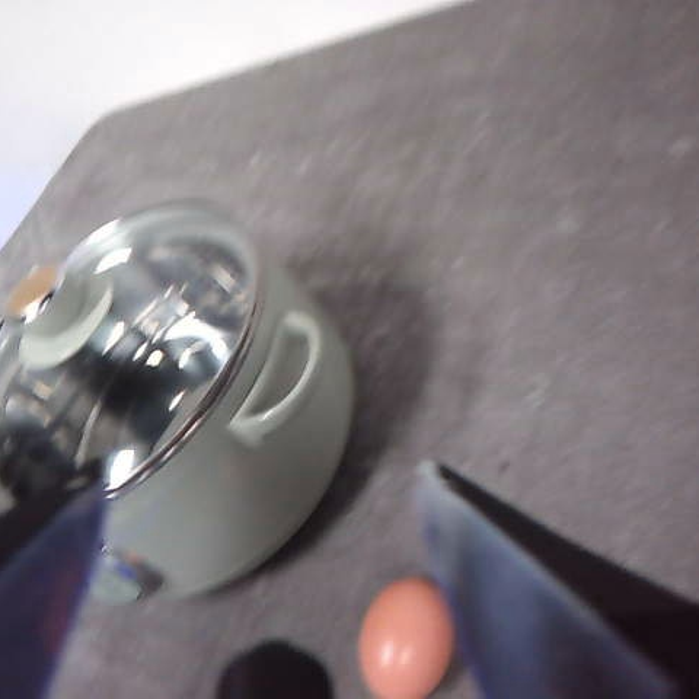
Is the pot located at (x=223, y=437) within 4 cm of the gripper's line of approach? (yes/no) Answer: No.
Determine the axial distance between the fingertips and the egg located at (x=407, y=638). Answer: ~13.1 cm.
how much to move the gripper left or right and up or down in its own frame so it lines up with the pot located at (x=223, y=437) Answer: Left by 2.0 cm / down by 8.9 cm.
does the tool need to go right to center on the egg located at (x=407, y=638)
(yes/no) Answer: Yes.
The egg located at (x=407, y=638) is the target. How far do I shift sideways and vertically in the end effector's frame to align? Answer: Right by 6.9 cm / down by 17.5 cm.
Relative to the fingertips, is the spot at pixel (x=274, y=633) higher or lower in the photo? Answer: Lower.
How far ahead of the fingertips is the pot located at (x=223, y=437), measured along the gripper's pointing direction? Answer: ~17.6 cm.
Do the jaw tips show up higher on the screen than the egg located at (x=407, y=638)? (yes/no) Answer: Yes.
